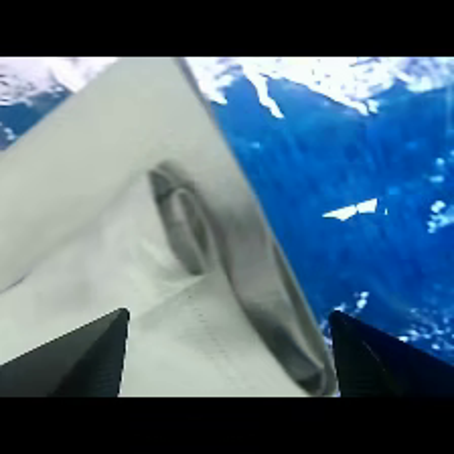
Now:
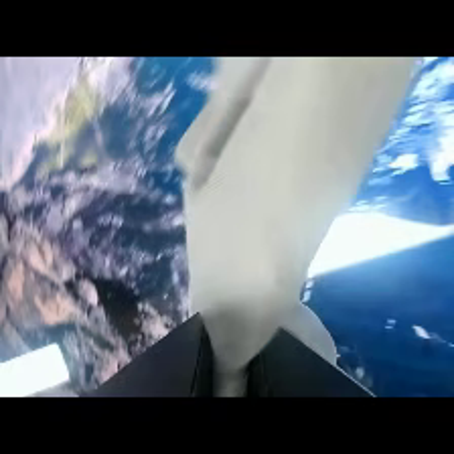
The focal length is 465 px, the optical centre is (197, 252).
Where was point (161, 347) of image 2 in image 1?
on the gripper
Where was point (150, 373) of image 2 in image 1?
on the gripper
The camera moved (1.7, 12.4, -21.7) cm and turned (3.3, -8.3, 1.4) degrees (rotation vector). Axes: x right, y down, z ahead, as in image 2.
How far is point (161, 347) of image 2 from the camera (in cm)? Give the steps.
Same point in image 1: it moves with the camera, so can't triangulate
Estimated depth ≈ 12.9 cm
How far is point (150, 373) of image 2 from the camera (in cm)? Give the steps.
Same point in image 1: it moves with the camera, so can't triangulate
Estimated depth ≈ 11.4 cm
